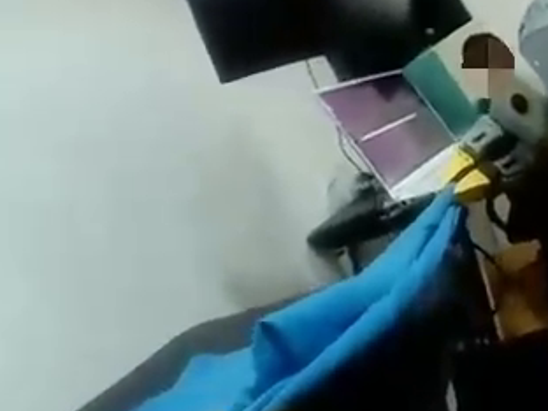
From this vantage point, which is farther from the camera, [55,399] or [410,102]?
[410,102]

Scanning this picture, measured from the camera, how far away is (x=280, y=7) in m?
0.62

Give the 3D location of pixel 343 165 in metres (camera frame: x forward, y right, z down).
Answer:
(1.947, 0.369, -0.213)

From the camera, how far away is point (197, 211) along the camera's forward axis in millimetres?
1123

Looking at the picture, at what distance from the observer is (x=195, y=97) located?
4.327 feet

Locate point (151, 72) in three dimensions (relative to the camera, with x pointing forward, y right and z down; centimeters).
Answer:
(119.8, -41.1, -47.6)

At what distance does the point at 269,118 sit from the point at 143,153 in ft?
2.35

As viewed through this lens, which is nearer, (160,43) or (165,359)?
(165,359)

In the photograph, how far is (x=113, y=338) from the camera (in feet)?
2.52

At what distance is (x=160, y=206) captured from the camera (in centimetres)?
102.4

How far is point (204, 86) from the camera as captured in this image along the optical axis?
4.534ft

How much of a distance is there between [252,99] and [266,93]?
129mm

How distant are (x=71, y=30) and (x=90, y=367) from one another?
1027 millimetres

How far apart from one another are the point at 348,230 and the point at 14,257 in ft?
3.80

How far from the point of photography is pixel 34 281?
670mm

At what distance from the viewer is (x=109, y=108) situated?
1.01 m

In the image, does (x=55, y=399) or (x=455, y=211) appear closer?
(x=455, y=211)

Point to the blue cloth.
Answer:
(334, 339)
